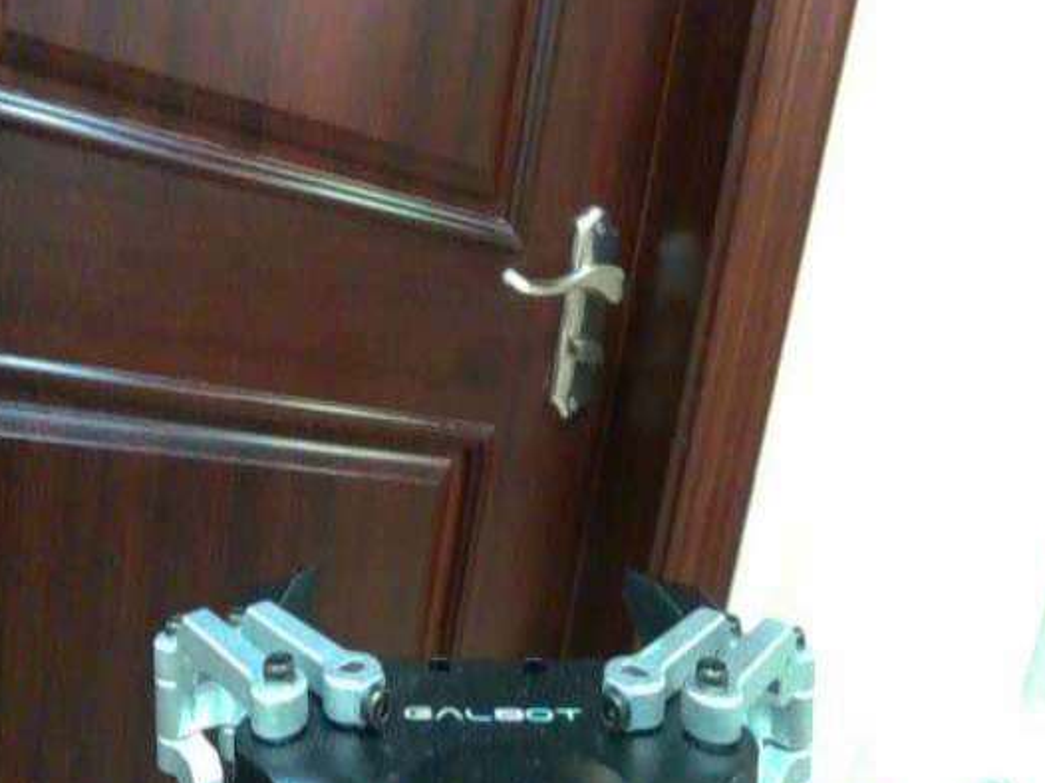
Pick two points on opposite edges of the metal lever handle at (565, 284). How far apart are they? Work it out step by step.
Actual span ≈ 10.0 cm
Edges: (509, 284), (622, 284)
Span in pixels = 622 - 509 = 113 px
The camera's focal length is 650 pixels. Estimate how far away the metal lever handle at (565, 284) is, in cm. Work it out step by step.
Distance from the camera = focal length × actual span / span in pixels = 650 × 10.0 / 113 = 57.5 cm
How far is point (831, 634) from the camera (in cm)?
66.2
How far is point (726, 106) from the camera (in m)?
0.536
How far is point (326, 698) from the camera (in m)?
0.131
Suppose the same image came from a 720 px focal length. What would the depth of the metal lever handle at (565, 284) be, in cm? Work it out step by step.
Distance from the camera = focal length × actual span / span in pixels = 720 × 10.0 / 113 = 63.7 cm
